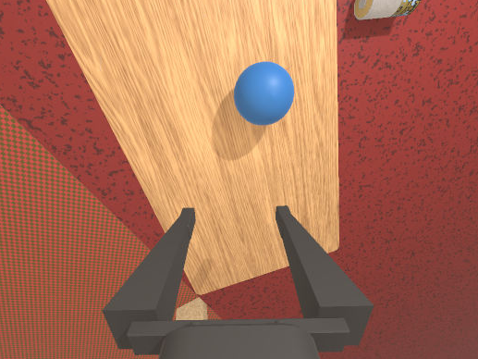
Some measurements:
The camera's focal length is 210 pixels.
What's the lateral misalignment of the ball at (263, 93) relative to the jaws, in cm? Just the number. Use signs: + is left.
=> -2.4
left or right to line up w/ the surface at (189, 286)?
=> left
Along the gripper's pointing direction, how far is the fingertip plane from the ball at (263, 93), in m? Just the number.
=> 0.041
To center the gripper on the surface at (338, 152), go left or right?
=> right
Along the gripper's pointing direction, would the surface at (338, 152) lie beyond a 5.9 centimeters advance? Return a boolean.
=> True
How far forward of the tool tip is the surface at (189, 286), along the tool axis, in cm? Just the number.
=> 8.5
